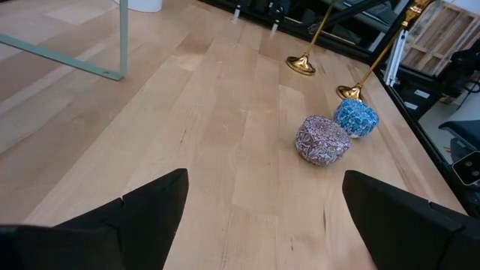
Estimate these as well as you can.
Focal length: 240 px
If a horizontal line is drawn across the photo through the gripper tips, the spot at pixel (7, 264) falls below it.
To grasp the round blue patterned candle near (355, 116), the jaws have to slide right.
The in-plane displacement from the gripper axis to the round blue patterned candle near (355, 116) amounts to 161 mm right and 40 mm down.
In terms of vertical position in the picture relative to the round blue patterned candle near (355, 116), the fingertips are further down.
